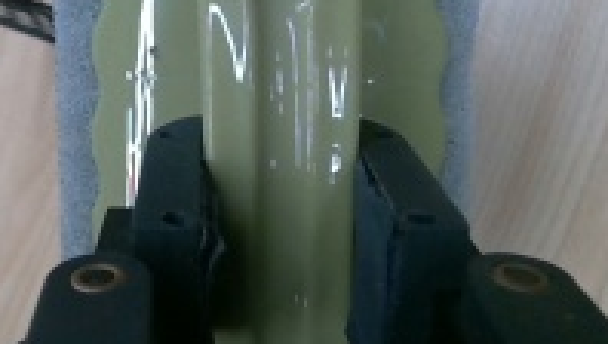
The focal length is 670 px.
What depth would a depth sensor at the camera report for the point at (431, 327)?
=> Depth: 0.083m.
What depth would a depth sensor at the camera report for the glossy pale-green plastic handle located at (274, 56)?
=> Depth: 0.088m.
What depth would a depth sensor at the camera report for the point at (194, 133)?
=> Depth: 0.094m.
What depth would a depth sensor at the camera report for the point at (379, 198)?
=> Depth: 0.084m.
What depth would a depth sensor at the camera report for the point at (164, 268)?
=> Depth: 0.076m.
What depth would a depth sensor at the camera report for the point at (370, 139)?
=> Depth: 0.096m.
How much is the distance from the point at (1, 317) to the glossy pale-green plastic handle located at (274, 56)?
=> It comes to 0.300m.
